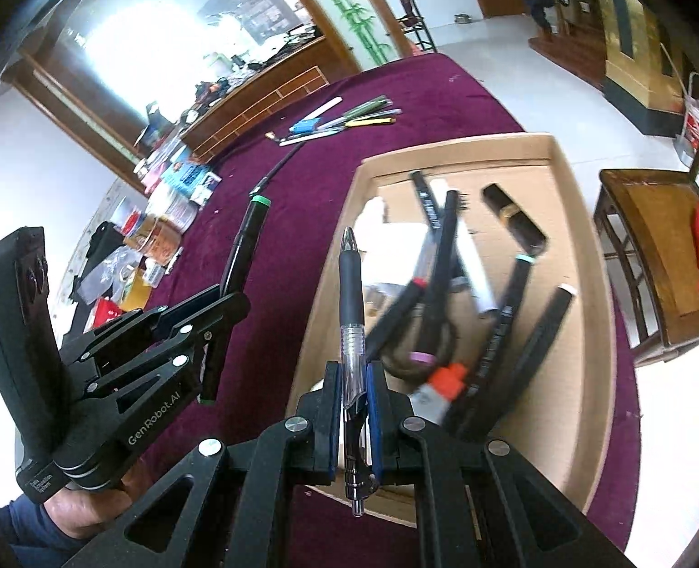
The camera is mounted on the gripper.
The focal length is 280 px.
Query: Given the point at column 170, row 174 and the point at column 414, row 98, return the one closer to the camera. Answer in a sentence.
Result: Weighing the point at column 170, row 174 against the point at column 414, row 98 for camera distance, the nearer is the point at column 414, row 98.
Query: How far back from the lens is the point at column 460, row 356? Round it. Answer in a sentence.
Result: The point at column 460, row 356 lies at roughly 7 inches from the camera.
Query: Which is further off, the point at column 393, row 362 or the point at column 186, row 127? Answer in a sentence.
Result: Of the point at column 393, row 362 and the point at column 186, row 127, the more distant from the viewpoint is the point at column 186, row 127.
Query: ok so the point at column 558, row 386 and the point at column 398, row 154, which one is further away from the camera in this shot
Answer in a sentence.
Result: In terms of distance to the camera, between the point at column 558, row 386 and the point at column 398, row 154 the larger belongs to the point at column 398, row 154.
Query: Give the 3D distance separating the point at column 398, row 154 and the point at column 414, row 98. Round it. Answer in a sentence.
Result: The 3D distance between the point at column 398, row 154 and the point at column 414, row 98 comes to 9 inches.
